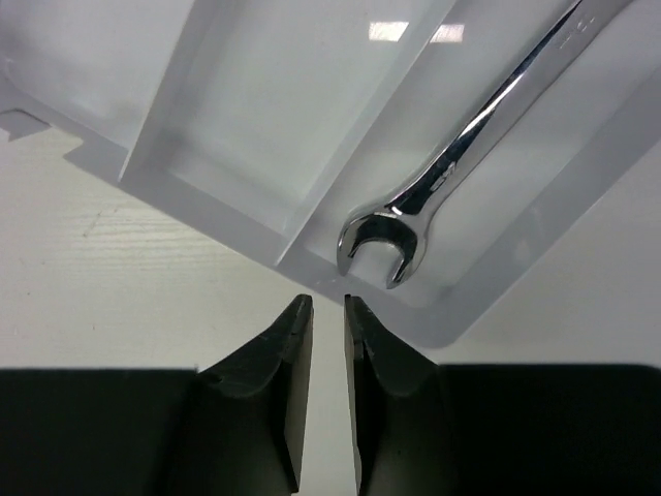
### If the camera were rotated 180 degrees about its viewing axis, would the silver open-end wrench @ [455, 165] appear to the right of the gripper?
No

### Want the silver open-end wrench @ [455, 165] farther from the image centre? Push it from which side, right or left?
Left

